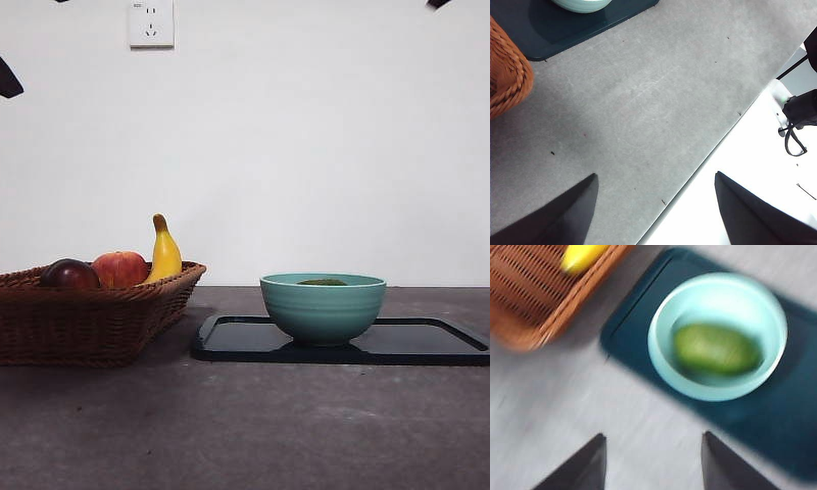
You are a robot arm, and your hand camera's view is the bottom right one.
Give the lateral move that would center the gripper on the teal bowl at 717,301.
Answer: Roughly 64 millimeters to the right for the teal bowl at 717,301.
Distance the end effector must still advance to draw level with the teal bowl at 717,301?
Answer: 275 millimeters along the approach axis.
